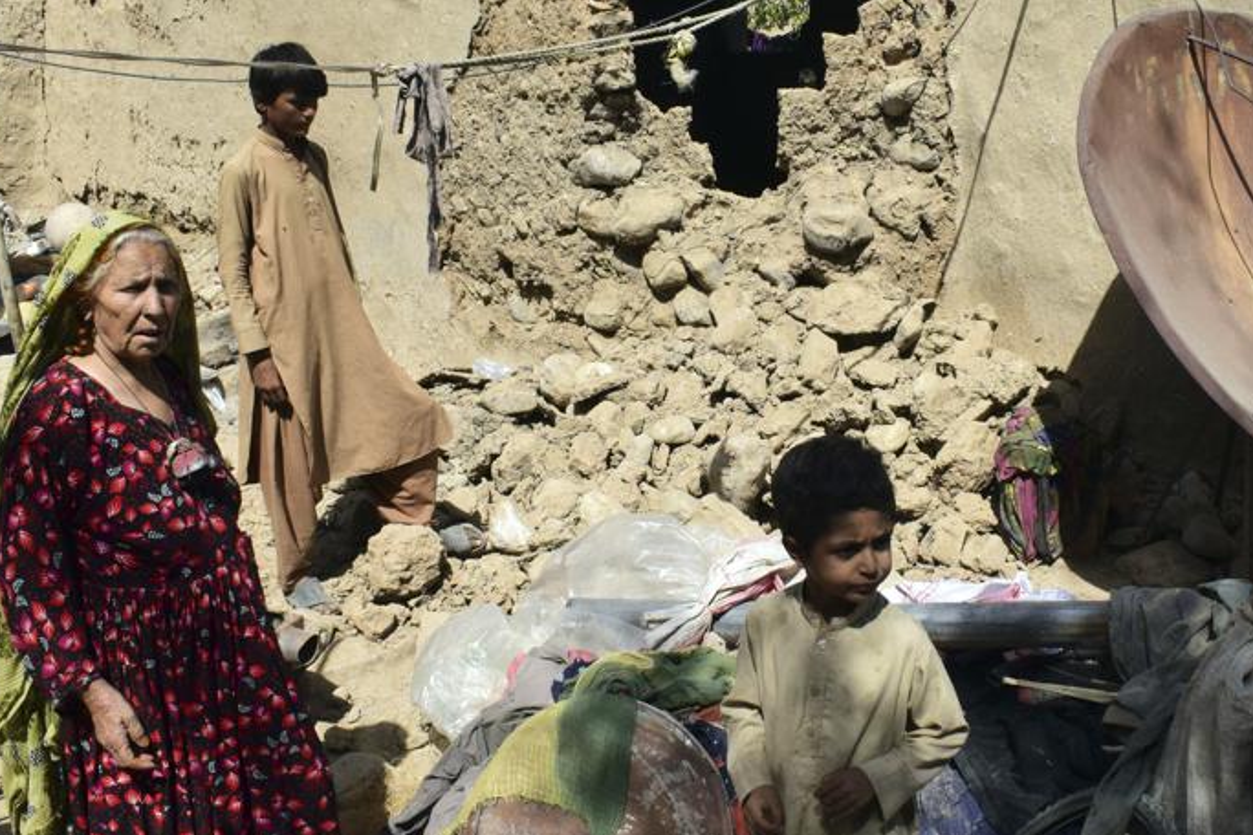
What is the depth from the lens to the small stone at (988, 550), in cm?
407.0
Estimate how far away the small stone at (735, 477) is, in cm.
427.7
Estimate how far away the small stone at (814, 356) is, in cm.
464.1
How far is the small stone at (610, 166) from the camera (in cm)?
531.2
